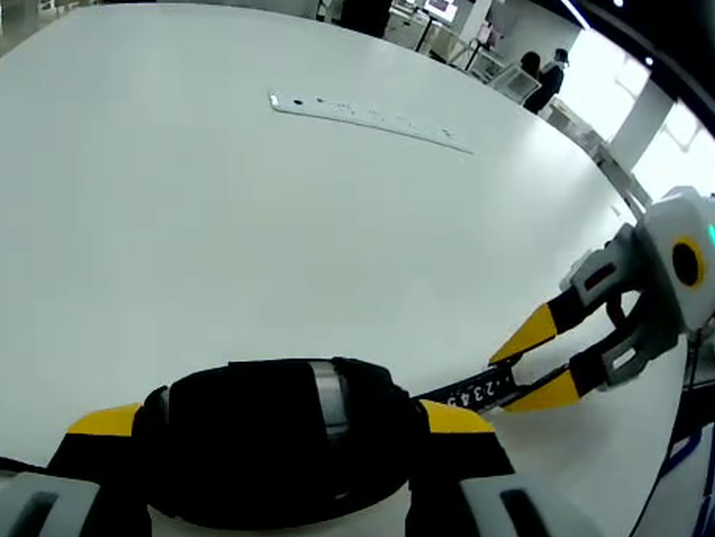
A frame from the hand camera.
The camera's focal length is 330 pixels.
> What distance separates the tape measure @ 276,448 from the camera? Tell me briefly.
That's 7.5 cm.
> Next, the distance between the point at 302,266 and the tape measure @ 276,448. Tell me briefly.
It's about 13.2 cm.
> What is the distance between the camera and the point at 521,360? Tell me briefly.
About 22.7 cm from the camera.
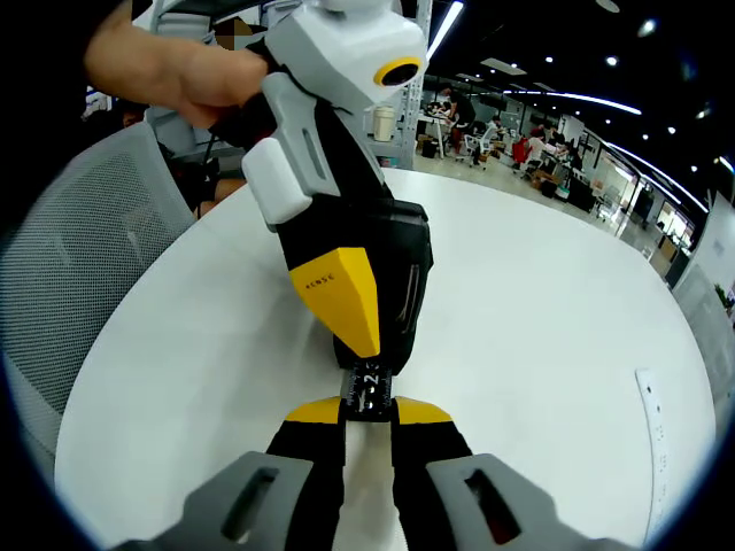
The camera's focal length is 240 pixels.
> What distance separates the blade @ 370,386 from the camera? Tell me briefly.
That's 12.0 cm.
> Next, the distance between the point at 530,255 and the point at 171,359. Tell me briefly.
It's about 39.5 cm.
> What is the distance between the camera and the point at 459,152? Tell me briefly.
About 362.2 cm from the camera.
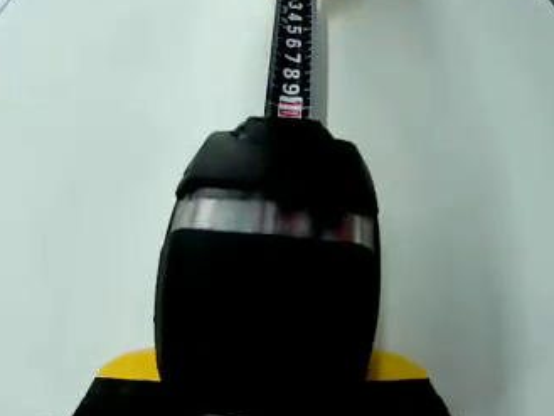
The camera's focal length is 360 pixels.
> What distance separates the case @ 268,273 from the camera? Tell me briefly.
That's 6.8 cm.
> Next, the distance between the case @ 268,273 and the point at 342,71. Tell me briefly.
It's about 15.1 cm.
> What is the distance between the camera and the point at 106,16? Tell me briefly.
About 21.9 cm from the camera.
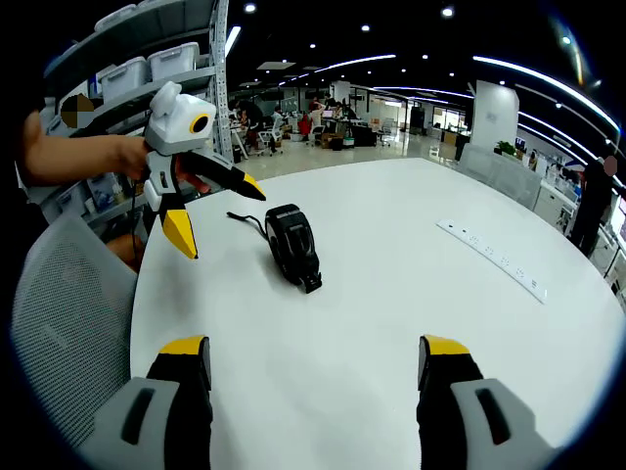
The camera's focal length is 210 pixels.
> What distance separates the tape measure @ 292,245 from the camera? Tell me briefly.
That's 24.1 cm.
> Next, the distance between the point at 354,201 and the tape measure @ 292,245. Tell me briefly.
It's about 27.5 cm.
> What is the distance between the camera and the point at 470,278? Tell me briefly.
About 25.7 cm from the camera.
